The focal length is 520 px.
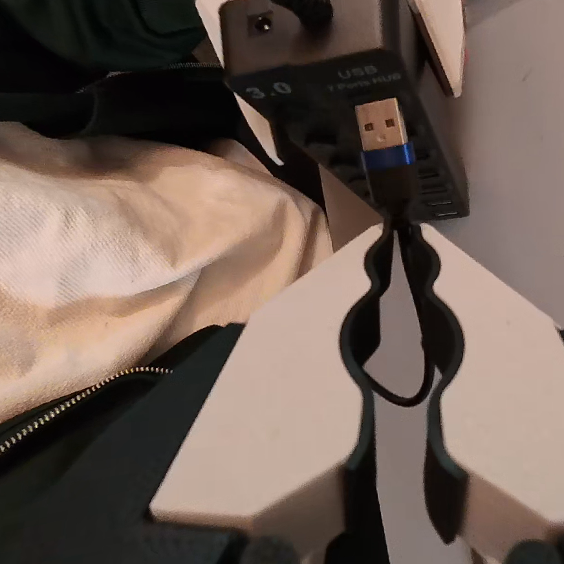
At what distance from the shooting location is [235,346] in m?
0.09

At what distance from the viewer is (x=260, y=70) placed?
127 mm

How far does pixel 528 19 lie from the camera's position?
0.819 feet

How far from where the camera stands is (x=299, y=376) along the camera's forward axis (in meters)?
0.09

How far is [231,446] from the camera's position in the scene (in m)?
0.08

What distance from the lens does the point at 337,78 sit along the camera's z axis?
0.13 meters

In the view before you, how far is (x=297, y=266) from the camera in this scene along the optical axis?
38.8 cm

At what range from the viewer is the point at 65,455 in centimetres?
29.2

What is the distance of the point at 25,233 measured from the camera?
0.33 m
